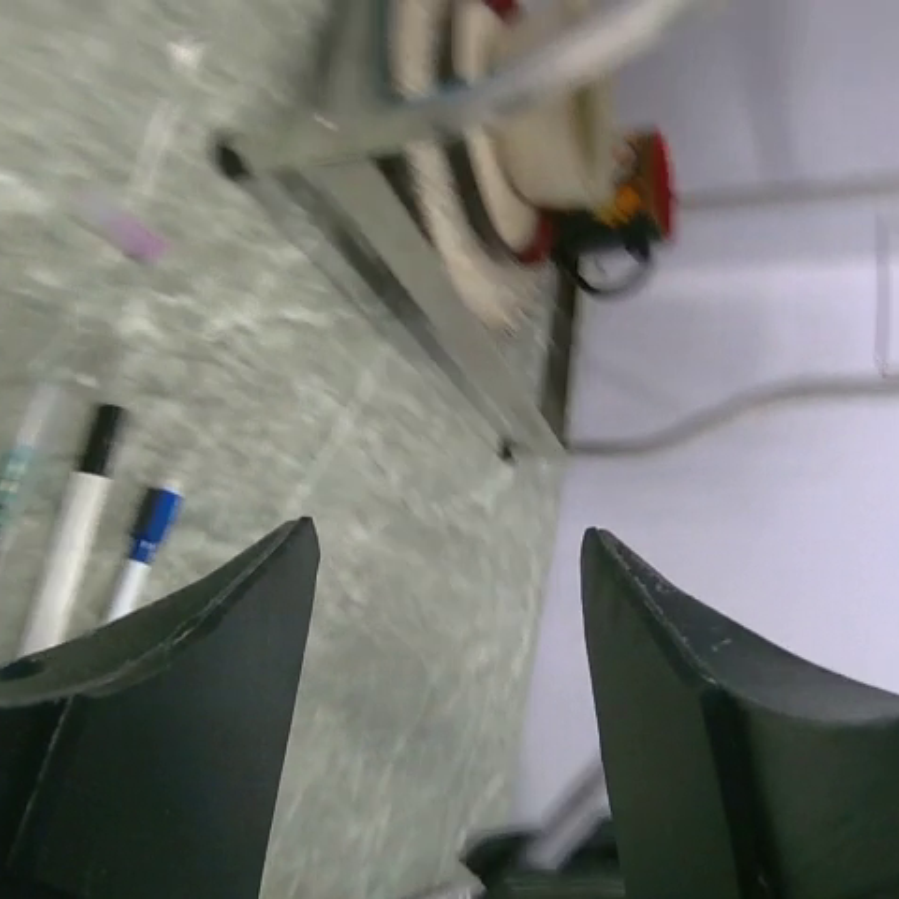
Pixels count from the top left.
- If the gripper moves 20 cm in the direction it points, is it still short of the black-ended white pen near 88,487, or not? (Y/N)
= N
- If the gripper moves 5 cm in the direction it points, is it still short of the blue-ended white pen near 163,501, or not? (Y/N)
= Y
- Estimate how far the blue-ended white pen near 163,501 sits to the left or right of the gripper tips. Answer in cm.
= left 13.5
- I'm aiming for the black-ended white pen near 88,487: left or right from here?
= left
